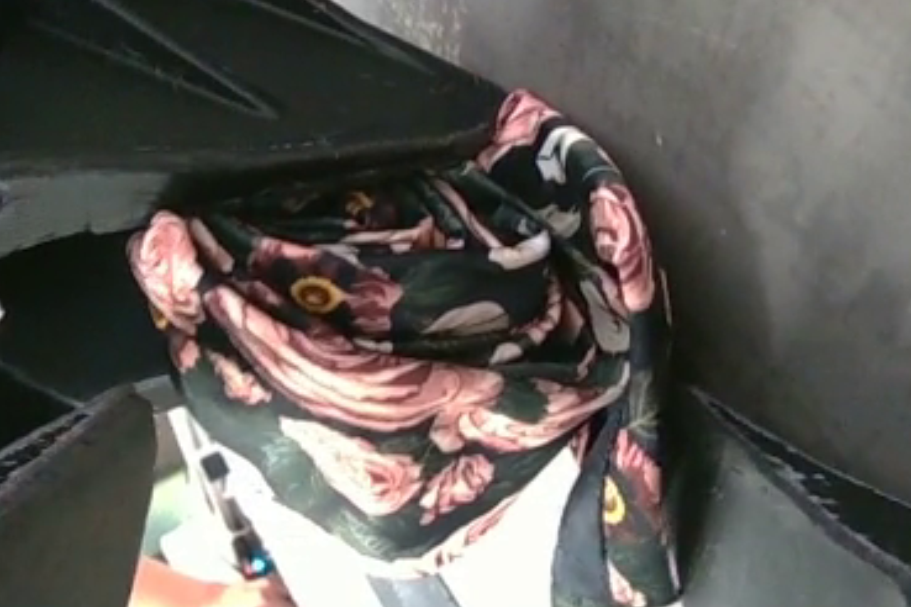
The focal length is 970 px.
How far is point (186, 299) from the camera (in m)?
0.14
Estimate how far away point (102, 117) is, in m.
0.14
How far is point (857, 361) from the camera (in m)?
0.11
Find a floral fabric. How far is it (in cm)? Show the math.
Location: (398, 341)
Edge pixels: (253, 462), (667, 322)
Size in pixels = sqrt((667 - 253)^2 + (462 - 322)^2) = 437 px
Actual size ≈ 6.4 cm
Distance = focal length * actual size / size in pixels = 970 * 6.4 / 437 = 14.2 cm
